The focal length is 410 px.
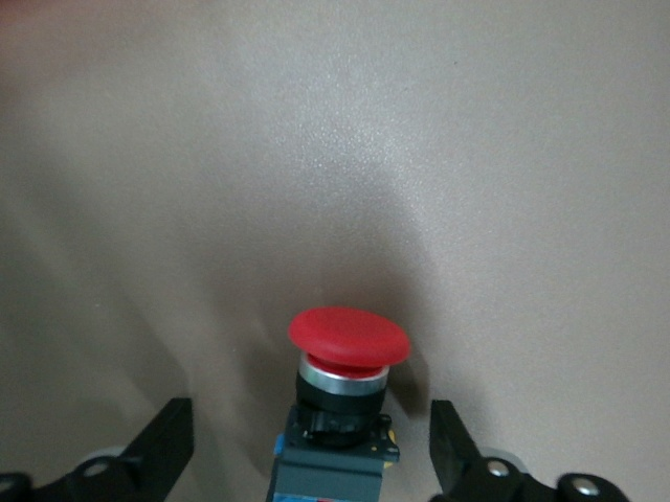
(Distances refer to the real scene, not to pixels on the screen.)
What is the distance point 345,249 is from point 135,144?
8.2cm

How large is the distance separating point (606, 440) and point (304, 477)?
0.118 metres

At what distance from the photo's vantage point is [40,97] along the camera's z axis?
0.138 metres

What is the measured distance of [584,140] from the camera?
14.3 centimetres

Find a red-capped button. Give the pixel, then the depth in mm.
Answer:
[348,343], 120 mm

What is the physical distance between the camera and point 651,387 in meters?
0.153

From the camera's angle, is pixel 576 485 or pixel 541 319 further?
pixel 541 319

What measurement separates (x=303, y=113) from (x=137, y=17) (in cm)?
6.4

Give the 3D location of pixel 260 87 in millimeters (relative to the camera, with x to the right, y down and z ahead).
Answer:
(-27, -58, 139)

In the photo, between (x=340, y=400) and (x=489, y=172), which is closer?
(x=340, y=400)

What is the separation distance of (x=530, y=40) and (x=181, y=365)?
0.169 m

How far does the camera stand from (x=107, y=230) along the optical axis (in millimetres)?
143

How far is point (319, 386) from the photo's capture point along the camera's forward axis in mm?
120

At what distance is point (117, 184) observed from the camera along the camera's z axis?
0.141 metres

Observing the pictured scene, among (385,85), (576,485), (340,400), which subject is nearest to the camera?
(576,485)

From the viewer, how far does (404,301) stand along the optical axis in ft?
0.484

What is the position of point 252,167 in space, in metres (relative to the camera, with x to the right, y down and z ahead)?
(-0.030, -0.031, 0.142)

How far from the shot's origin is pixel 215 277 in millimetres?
145
